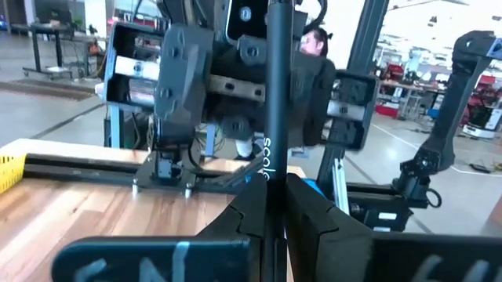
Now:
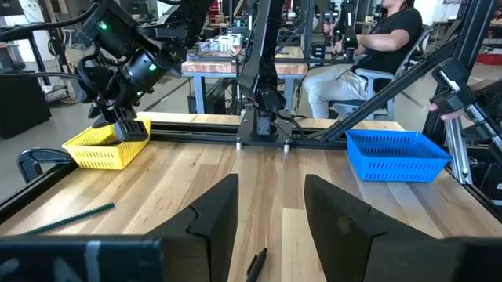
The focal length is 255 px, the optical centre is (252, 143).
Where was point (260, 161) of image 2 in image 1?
[155, 207]
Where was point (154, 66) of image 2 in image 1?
moved
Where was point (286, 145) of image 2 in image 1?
[187, 189]
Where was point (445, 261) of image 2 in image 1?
on the gripper
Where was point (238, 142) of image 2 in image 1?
[134, 184]
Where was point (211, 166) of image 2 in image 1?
[96, 213]
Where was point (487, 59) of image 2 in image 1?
[382, 110]
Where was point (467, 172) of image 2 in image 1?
hidden
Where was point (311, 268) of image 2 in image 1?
out of view
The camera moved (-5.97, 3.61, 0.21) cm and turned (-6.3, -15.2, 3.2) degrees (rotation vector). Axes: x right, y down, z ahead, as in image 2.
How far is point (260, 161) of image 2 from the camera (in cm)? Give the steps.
Match in image 1: (155, 207)
Lens distortion: small
Corrected for the turn = (155, 207) rotated by (6.3, 15.2, -3.2) degrees = (231, 178)
Disparity in x = 231 - 260 = -29 px
Pixels from centre = 231 - 252 = -21 px
Depth = (focal length * move right - pixels from centre * move ahead) / disparity = (255 * (-5.97) - (-21) * 0.21) / (-29) = (-1522.35 - (-4.41)) / (-29) = -1517.94 / (-29) = 52.3 cm
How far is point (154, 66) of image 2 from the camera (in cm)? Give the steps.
Match in image 1: it moved, so can't triangulate
Depth by eye: about 39.1 cm
